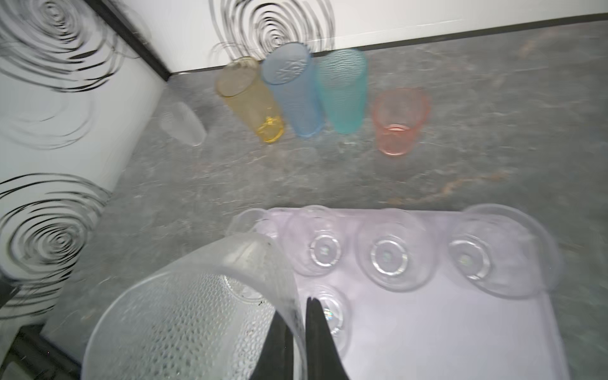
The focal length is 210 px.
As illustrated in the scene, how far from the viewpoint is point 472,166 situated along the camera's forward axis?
0.331 metres

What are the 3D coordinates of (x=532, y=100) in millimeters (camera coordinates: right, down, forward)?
(352, -130, 340)

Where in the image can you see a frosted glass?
(190, 313)

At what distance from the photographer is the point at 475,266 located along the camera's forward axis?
0.284 m

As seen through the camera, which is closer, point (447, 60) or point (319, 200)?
point (319, 200)

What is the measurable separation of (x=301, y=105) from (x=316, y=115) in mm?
47

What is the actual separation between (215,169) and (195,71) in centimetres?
37.1

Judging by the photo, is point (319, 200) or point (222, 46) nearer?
point (319, 200)

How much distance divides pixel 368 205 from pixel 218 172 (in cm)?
32.7

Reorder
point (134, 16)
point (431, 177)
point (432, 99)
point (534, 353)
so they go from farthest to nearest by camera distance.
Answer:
1. point (134, 16)
2. point (432, 99)
3. point (431, 177)
4. point (534, 353)

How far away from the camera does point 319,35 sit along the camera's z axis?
1.715 ft

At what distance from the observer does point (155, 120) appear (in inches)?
24.22

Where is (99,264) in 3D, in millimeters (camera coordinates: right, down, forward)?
(-471, 160, 479)

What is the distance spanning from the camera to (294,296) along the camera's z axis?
0.099 meters

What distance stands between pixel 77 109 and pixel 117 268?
0.404m

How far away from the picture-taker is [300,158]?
1.391 ft

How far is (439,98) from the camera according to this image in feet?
1.262

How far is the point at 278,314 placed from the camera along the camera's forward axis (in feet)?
0.272
